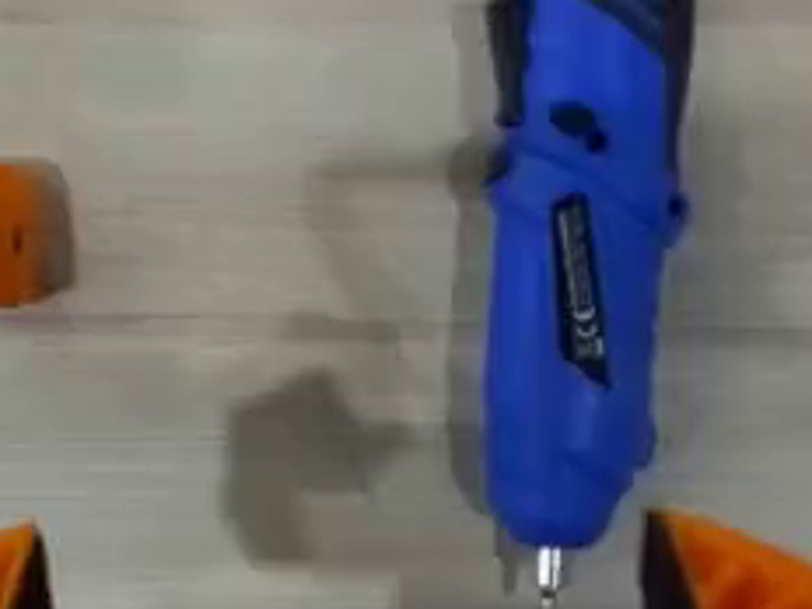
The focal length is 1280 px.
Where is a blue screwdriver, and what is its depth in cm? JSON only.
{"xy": [596, 12], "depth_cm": 33.0}
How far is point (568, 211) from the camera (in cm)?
33.3
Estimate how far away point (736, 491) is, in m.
0.385
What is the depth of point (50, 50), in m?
0.376
